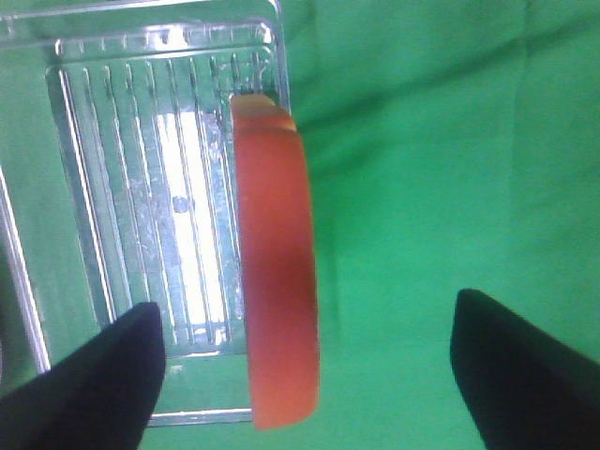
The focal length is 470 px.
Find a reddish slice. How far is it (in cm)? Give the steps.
Location: (274, 194)
Endpoints: (242, 262), (313, 258)
Size in pixels = √((313 - 242)² + (262 - 258)²) = 71 px
True size ≈ 1.9 cm
Depth = focal length × true size / size in pixels = 470 × 1.9 / 71 = 12.6 cm
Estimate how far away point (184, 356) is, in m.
0.282
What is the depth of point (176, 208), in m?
0.261
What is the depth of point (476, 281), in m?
0.268
